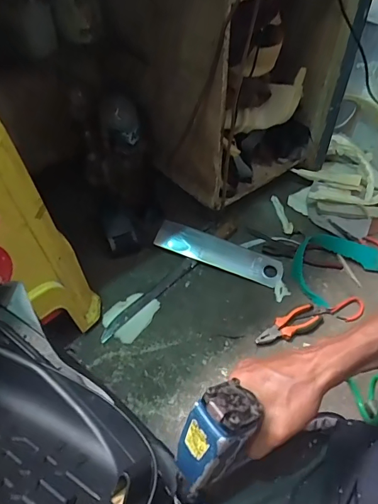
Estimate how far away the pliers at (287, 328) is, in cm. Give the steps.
Edges: (256, 344), (317, 314)
True span parallel to the image plane: about 14.3 cm
Span in pixels = sqrt((317 - 256)^2 + (344 - 314)^2) = 68 px
Focal length: about 410 px
Depth = focal length * true span / span in pixels = 410 * 14.3 / 68 = 86.2 cm
